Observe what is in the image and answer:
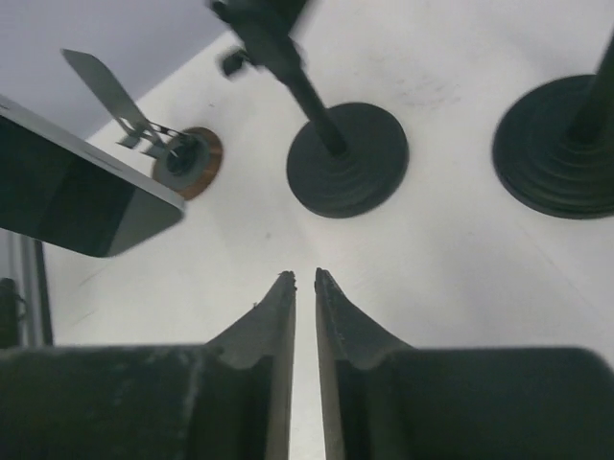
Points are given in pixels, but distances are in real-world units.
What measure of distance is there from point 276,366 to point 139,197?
116 millimetres

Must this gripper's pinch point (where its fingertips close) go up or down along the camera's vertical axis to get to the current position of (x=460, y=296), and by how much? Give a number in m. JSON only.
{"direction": "down", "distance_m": 0.027}

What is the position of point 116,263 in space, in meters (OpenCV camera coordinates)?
(-0.210, 0.031, 0.409)

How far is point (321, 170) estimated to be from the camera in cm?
33.4

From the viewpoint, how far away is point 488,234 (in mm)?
277

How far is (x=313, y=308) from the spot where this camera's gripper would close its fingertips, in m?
0.165

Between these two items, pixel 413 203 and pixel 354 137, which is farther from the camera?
pixel 354 137

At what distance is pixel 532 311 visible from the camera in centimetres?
24.9

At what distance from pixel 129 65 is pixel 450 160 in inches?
18.73

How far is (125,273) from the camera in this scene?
1.310 feet

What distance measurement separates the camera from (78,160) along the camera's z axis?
13.8 centimetres

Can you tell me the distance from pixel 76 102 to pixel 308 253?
45.5 cm

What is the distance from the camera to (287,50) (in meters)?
0.209

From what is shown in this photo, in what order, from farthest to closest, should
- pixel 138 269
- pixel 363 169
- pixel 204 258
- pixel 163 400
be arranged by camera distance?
pixel 138 269, pixel 204 258, pixel 363 169, pixel 163 400

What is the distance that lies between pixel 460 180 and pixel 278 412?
262 mm

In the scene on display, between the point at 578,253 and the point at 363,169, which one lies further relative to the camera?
the point at 363,169

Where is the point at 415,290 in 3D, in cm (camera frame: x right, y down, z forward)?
(8.1, 4.2, 28.2)

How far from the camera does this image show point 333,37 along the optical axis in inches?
15.84

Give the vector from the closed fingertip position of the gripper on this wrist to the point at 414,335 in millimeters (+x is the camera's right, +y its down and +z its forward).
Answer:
(79, 56, 122)

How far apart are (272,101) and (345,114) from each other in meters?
0.100

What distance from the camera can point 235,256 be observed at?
0.354 meters

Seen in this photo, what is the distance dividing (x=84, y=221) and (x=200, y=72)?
365 mm

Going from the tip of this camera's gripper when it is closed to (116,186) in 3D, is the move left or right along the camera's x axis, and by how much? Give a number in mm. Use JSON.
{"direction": "left", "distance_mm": 77}

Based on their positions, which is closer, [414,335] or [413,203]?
[414,335]

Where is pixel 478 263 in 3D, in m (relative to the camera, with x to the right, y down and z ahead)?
(0.124, 0.021, 0.272)

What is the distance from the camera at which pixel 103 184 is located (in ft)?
0.493

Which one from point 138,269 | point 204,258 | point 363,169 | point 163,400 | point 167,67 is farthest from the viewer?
point 167,67
